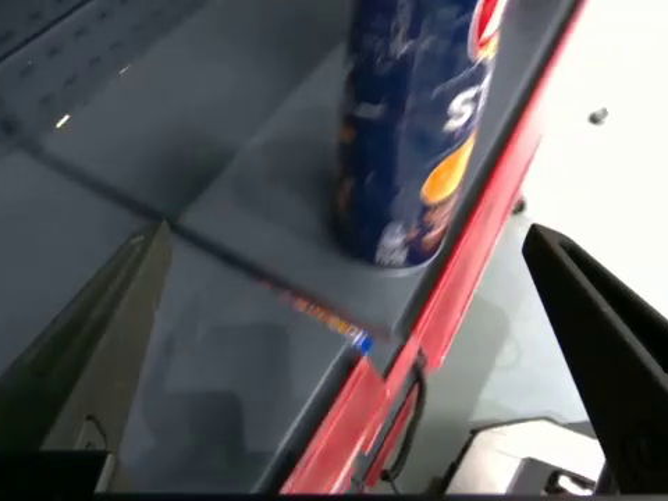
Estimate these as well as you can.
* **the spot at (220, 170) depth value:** 31.0 cm
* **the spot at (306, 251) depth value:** 27.5 cm
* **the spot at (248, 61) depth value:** 37.5 cm
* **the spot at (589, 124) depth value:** 168.5 cm
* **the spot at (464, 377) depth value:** 111.1 cm
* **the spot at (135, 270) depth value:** 10.1 cm
